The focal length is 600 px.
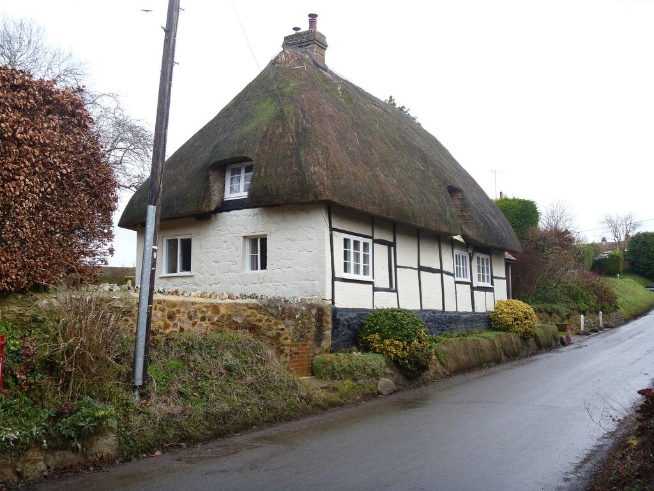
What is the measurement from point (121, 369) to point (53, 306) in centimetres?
113

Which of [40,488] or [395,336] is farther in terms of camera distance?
[395,336]

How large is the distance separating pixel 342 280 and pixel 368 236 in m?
1.54

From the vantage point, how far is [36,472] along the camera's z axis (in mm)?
5883

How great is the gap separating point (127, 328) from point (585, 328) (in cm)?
2217

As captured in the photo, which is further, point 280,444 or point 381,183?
point 381,183

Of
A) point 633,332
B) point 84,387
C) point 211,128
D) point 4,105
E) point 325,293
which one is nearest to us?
point 84,387

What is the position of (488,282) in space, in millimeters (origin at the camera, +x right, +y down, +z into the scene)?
(5604, 1276, 20953)

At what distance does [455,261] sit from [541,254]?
37.7 feet

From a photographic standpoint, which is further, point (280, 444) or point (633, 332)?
point (633, 332)

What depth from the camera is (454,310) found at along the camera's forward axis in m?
17.8

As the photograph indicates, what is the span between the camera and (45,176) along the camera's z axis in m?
8.59

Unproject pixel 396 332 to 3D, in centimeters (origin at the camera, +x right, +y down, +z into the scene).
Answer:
(142, 176, 1223)

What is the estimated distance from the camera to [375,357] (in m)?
11.5

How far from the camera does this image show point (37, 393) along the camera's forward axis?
259 inches

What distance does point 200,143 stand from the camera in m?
15.5

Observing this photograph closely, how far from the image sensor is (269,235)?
43.4ft

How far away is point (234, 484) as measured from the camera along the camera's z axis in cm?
575

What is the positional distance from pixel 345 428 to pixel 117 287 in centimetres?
409

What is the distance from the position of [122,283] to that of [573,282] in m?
20.5

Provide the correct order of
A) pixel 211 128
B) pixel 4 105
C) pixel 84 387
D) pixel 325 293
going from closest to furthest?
pixel 84 387, pixel 4 105, pixel 325 293, pixel 211 128

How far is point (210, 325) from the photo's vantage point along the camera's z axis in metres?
9.91

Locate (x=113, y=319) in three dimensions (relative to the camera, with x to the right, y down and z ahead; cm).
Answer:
(-263, 91, 743)
